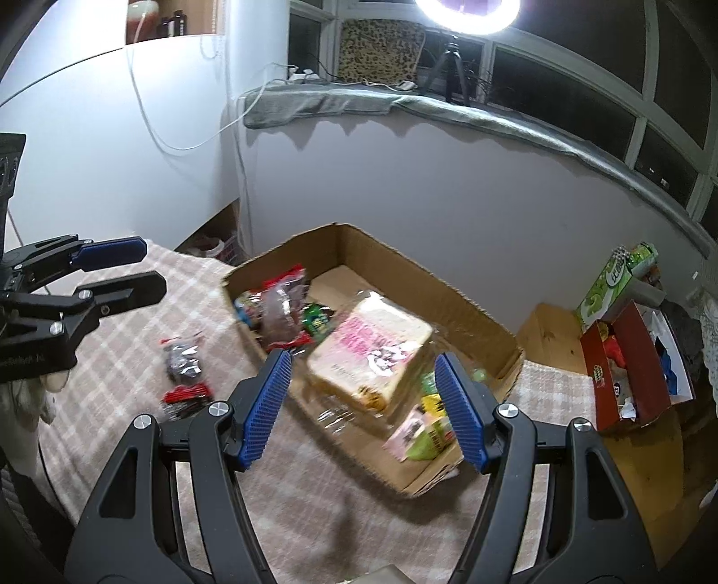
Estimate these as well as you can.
What's the camera's distance to the wrapped bread loaf located at (373,346)? 23.3 cm.
Pick the nearer of the checked cloth located at (314,517) and the spot at pixel (468,107). The checked cloth located at (314,517).
How far is the red seal located at (188,392) from where the picture was taken? 20.6 cm.
Is the spot at pixel (540,125) farther from the camera than the open cardboard box located at (395,265), or is it the other way around? The spot at pixel (540,125).
Given 46 cm, is the spot at pixel (371,400) nearer the camera than that? Reply YES or NO. YES.
The spot at pixel (480,347) or the spot at pixel (352,70): which one is nearer the camera? The spot at pixel (480,347).
